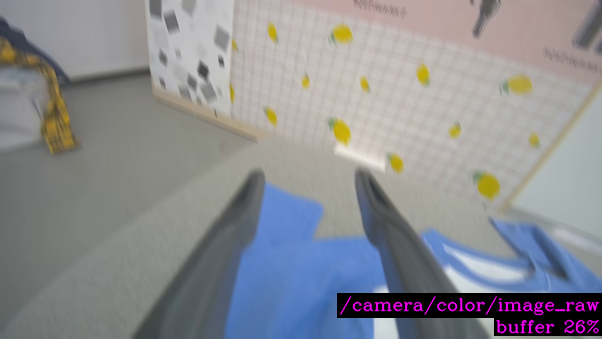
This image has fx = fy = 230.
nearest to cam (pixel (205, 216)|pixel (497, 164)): pixel (205, 216)
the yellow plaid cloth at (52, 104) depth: 82 cm
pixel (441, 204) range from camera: 39 cm
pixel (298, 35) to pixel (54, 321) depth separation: 70 cm
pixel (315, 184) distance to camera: 37 cm
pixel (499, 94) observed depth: 70 cm
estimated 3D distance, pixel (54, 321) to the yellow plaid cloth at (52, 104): 103 cm
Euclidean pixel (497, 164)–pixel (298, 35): 84 cm
